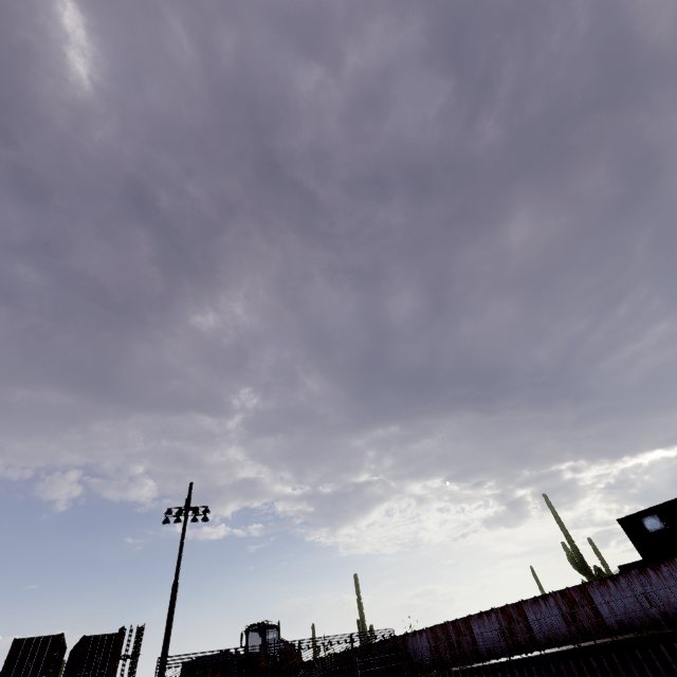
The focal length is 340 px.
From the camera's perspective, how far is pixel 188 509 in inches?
842

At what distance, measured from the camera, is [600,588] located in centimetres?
1783

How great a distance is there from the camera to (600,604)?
16.1m

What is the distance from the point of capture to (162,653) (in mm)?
16844

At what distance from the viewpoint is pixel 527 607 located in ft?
65.7

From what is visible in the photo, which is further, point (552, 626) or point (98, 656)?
point (98, 656)

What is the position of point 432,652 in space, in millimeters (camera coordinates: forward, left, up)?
(23406, -6473, -21687)

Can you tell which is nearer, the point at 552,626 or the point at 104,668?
the point at 552,626

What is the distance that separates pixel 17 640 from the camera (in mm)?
19953

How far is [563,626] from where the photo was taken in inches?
727

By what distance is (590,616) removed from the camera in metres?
17.8

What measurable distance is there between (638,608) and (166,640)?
2347cm

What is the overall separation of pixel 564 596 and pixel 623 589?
9.89 feet

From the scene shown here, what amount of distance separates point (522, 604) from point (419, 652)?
9.07 metres

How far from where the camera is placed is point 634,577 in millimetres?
17000

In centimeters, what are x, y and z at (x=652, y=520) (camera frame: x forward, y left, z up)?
(2067, -1915, -1114)

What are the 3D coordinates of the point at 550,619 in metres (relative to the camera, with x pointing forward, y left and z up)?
(19.02, -11.91, -15.78)

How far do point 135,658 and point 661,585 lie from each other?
2227 centimetres

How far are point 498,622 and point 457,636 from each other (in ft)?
11.1

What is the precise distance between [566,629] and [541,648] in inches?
76.2
